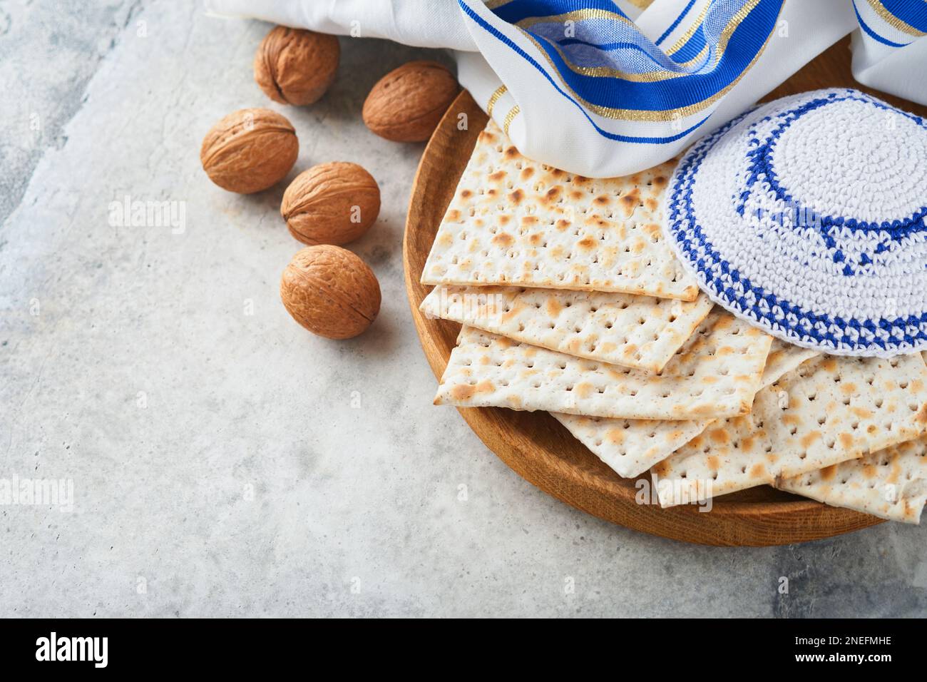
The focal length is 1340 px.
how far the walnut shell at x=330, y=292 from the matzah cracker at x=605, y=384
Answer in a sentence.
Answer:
It comes to 5.0 inches.
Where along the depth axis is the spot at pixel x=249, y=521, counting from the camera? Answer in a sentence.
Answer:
I'd estimate 21.3 inches.
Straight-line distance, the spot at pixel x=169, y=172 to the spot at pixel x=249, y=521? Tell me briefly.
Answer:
Somewhere around 7.4 inches.
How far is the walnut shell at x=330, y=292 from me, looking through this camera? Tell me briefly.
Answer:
Somewhere near 22.0 inches.
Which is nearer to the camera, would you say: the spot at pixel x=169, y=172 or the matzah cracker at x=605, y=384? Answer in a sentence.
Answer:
It looks like the matzah cracker at x=605, y=384 is nearer.
